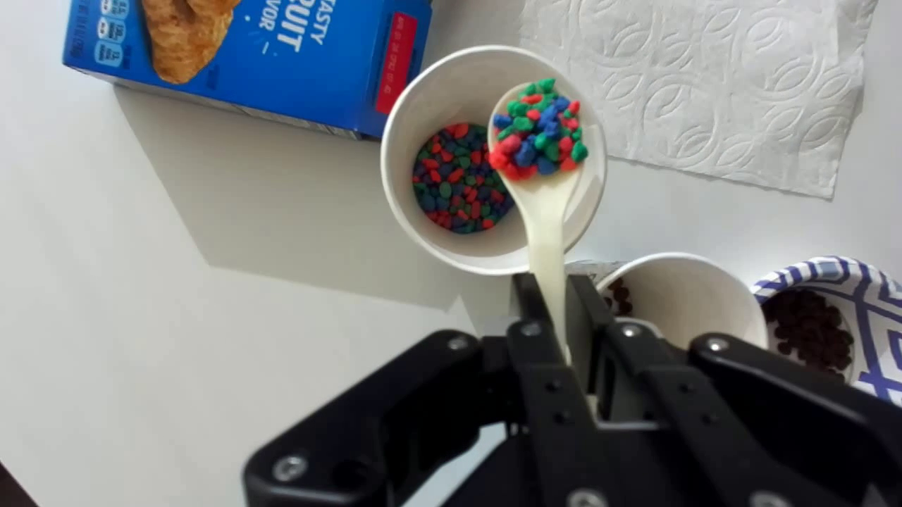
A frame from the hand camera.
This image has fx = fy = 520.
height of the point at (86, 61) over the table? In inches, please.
1.7

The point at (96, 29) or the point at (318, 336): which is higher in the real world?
point at (96, 29)

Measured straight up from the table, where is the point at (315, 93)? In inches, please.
1.8

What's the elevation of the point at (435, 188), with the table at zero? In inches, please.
0.8

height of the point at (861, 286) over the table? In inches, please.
1.1

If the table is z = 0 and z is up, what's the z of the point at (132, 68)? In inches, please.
1.8

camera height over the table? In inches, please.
12.4

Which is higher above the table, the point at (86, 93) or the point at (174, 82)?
point at (174, 82)

